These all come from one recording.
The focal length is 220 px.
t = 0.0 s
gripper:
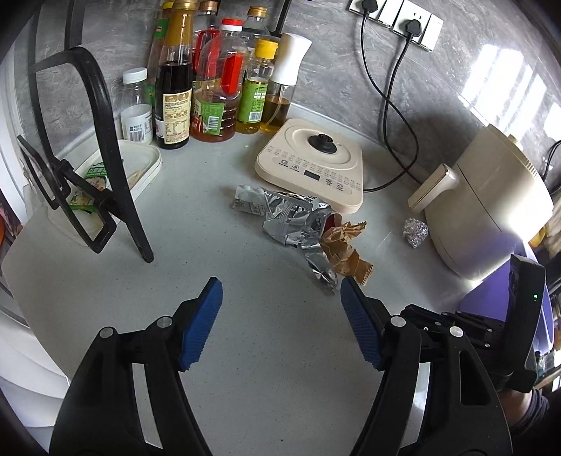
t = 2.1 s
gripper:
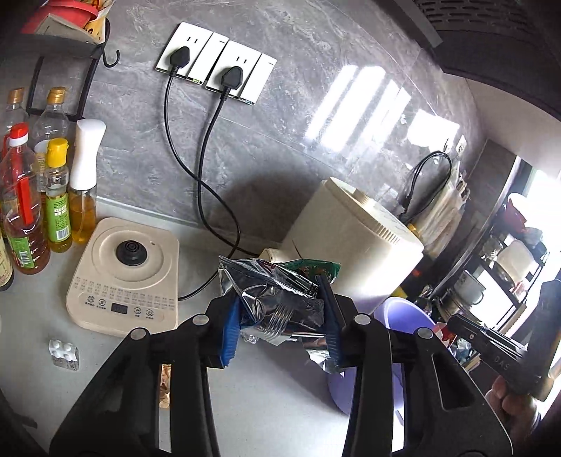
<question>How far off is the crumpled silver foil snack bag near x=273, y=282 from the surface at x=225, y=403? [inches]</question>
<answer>It comes to 9.1 inches.</answer>
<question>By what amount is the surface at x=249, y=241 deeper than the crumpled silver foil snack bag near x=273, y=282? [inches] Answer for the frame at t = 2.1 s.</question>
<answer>Roughly 14.2 inches farther from the camera.</answer>
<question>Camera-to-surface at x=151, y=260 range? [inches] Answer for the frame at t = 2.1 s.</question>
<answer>That's 12.0 inches.</answer>
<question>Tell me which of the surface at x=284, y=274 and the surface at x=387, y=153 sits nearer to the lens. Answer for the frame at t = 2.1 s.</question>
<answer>The surface at x=284, y=274 sits closer.</answer>
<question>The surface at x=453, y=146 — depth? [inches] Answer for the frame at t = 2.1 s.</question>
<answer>Estimated at 19.8 inches.</answer>
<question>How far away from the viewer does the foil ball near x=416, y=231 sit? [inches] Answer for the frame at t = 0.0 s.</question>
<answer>Roughly 11.7 inches from the viewpoint.</answer>
